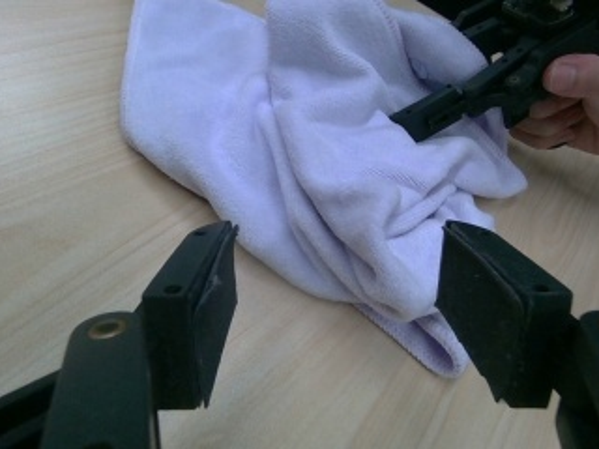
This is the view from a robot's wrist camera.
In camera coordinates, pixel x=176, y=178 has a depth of 20 centimetres.
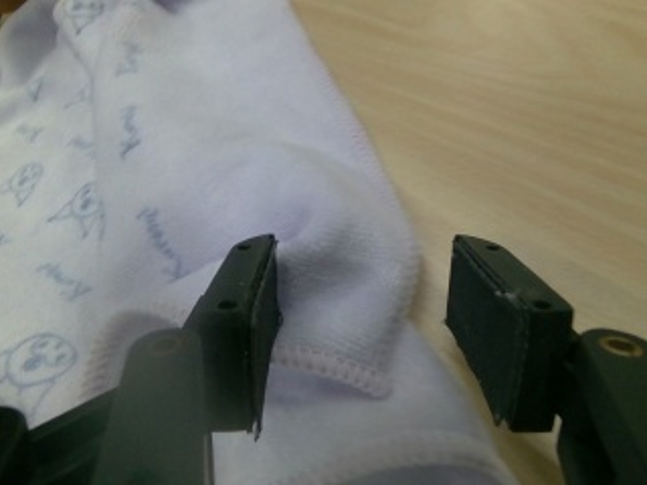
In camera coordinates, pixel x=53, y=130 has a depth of 22 centimetres.
